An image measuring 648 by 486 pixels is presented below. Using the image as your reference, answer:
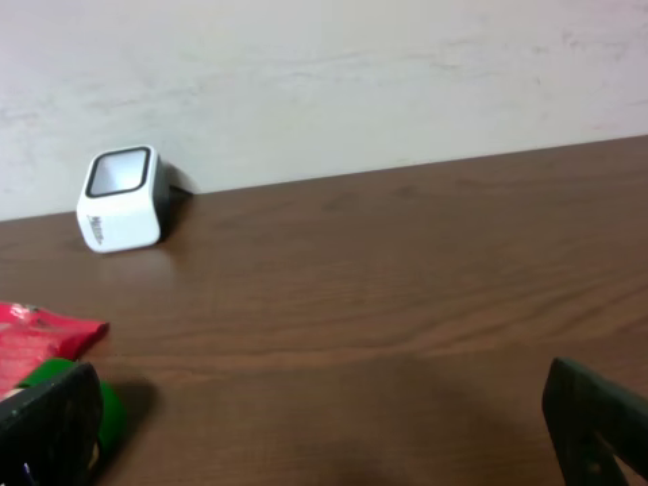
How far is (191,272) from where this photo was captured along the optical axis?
451 mm

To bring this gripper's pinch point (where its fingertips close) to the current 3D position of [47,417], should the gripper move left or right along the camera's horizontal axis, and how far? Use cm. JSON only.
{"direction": "left", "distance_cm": 4.6}

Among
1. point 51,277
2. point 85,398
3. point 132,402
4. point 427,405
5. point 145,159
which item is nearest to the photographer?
point 85,398

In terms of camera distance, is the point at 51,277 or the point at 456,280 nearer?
the point at 456,280

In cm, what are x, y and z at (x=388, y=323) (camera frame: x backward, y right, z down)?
(-34.7, 5.1, 6.3)

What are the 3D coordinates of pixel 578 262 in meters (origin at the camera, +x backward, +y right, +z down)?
(-0.380, 0.220, 0.017)

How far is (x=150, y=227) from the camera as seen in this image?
0.49m

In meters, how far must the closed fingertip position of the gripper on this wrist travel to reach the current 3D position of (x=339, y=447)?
0.19

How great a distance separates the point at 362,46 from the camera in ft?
1.72

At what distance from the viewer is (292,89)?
54.9cm

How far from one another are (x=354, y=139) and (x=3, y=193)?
50.5 cm

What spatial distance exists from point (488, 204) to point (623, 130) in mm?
266

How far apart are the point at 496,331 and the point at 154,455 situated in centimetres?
25.0

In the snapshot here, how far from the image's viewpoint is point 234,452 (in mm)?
269

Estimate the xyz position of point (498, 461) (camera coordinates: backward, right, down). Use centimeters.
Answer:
(-24.2, 9.7, 12.0)

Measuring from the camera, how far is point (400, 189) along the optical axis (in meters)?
0.54

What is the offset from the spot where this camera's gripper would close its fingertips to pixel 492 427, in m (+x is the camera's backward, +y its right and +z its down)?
(-0.165, 0.101, 0.075)

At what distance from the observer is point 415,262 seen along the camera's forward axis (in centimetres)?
41.2

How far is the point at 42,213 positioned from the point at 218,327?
43.2cm

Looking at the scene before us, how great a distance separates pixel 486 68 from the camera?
0.54 meters

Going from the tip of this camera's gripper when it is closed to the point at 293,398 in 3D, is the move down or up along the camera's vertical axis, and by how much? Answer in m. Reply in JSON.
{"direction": "down", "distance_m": 0.071}

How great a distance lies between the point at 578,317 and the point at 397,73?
0.36 metres

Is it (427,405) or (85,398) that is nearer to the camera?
(85,398)

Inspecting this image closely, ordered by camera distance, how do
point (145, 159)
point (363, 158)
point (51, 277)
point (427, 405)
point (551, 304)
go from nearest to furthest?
point (427, 405) < point (551, 304) < point (51, 277) < point (145, 159) < point (363, 158)

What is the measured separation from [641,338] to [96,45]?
0.61m

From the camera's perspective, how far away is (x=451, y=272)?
0.39 metres
